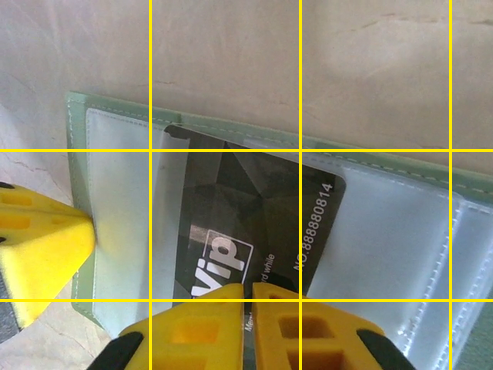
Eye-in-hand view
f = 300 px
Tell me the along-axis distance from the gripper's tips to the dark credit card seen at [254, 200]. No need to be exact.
10 mm
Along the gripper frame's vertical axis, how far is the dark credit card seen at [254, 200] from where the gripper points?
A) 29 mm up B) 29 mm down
A)
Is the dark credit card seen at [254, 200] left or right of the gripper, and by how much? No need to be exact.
2 mm to the right
